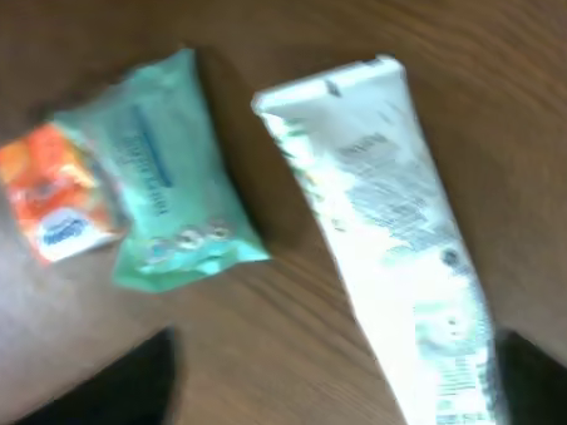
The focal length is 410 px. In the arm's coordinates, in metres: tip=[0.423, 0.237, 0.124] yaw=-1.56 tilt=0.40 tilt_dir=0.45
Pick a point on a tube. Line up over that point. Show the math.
Tube: at (404, 250)
Where the gripper would land: (374, 250)
Gap right in the image ≈ 0.016 m
Gap up in the image ≈ 0.006 m
Image right, in the arm's axes = (cos(yaw), sin(yaw)) = (cos(-1.56), sin(-1.56)) = (0.011, -1.000)
Image up, in the arm's axes = (-sin(yaw), cos(yaw)) = (1.000, 0.011)
Move = gap right · image right + gap up · image up = 0.016 · (0.011, -1.000) + 0.006 · (1.000, 0.011) = (0.006, -0.016) m
New position = tip + move = (0.423, 0.237) + (0.006, -0.016) = (0.429, 0.221) m
Distance to move = √(0.006² + (-0.016)²) = 0.017 m
Lined up before the move (within 0.02 m)? 0.017 < 0.02, so yes
